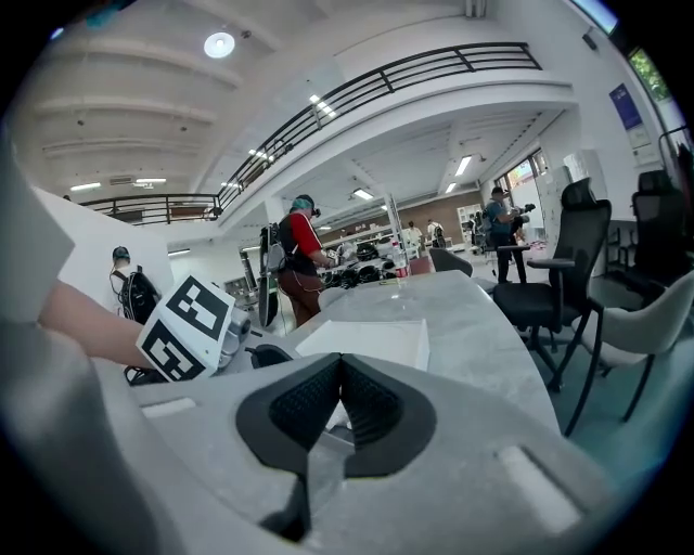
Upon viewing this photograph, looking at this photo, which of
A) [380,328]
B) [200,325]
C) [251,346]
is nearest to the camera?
[200,325]

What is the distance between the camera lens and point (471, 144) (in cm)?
235.4

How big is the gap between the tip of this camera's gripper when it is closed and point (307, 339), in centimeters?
27.6

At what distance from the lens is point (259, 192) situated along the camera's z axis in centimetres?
297.8

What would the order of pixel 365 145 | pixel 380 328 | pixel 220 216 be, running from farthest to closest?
pixel 220 216 → pixel 365 145 → pixel 380 328

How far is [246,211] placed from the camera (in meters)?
3.337

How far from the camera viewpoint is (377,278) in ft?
8.279

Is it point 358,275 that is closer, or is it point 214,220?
point 358,275

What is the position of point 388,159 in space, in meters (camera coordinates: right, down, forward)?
(0.912, -2.314, 2.909)

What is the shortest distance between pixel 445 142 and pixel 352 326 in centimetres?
379.1

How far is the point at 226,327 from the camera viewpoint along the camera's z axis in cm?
13.2

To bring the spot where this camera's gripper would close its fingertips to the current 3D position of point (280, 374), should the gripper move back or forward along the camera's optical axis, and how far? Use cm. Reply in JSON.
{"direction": "back", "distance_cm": 3.2}

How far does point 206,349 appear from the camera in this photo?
0.100 m

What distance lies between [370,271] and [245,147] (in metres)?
4.234

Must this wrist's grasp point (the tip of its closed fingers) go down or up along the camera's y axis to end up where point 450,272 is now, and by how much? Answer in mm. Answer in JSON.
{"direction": "up", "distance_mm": 53}

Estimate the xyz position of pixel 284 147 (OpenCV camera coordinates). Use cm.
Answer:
(-122.8, -257.6, 279.0)

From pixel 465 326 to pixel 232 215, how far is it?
4.876 metres

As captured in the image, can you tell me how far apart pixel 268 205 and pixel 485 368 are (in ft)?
11.831

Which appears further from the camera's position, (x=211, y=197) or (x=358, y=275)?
(x=211, y=197)

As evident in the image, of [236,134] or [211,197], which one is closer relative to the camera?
[236,134]

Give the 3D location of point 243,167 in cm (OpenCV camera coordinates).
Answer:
(-252.4, -263.9, 330.6)

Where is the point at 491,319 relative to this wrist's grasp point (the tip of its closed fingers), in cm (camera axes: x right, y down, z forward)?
(38.8, 6.8, 22.3)

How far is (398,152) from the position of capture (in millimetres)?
2649

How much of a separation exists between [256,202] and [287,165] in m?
1.173

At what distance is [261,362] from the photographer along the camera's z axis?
0.171 m

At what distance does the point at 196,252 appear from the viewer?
3.889 m

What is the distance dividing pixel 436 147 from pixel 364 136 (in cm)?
183.9
